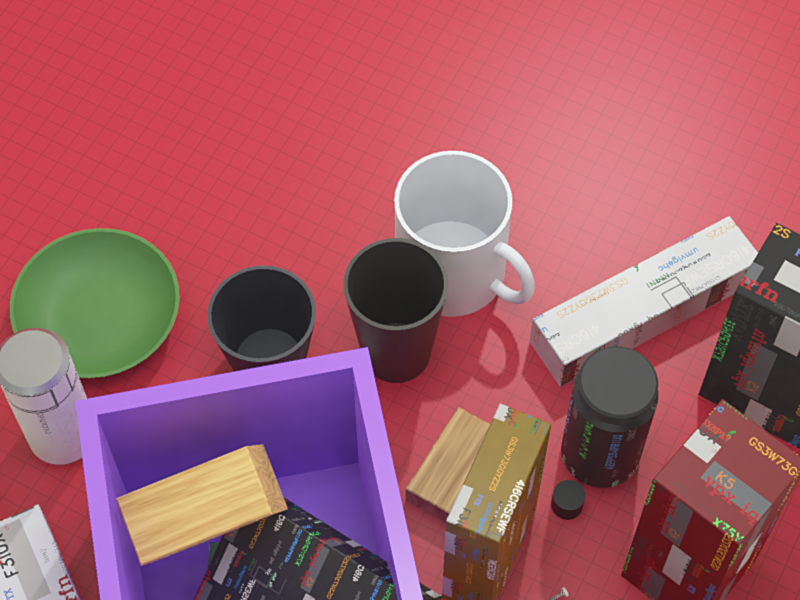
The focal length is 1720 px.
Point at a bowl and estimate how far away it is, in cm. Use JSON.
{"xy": [99, 298], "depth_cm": 137.8}
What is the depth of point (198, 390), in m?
1.16
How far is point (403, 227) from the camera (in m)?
1.29
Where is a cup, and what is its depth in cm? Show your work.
Position in the image: (396, 298)
Edge pixels: (345, 297), (439, 321)
Apparent size = sqrt((439 - 345)^2 + (321 - 297)^2) = 97 px
Actual size: about 7.3 cm
Depth = focal length * actual size / apparent size = 1720 * 7.3 / 97 = 129.4 cm
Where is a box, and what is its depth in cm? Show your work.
Position in the image: (643, 299)
Edge pixels: (540, 356), (750, 243)
Apparent size = sqrt((750 - 540)^2 + (356 - 243)^2) = 238 px
Actual size: about 19.0 cm
Depth = focal length * actual size / apparent size = 1720 * 19.0 / 238 = 137.3 cm
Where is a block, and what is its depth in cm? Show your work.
Position in the image: (447, 465)
Edge pixels: (423, 510), (471, 414)
Apparent size = sqrt((471 - 423)^2 + (510 - 414)^2) = 107 px
Actual size: about 8.2 cm
Depth = focal length * actual size / apparent size = 1720 * 8.2 / 107 = 131.8 cm
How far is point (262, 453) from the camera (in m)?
1.17
